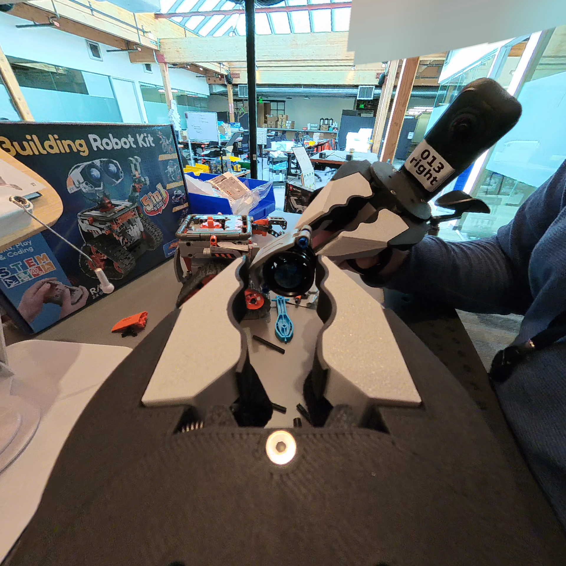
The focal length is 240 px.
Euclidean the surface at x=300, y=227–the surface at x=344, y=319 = 0.08 m
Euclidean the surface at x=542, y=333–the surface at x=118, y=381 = 0.32 m
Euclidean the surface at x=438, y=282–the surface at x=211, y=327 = 0.31 m
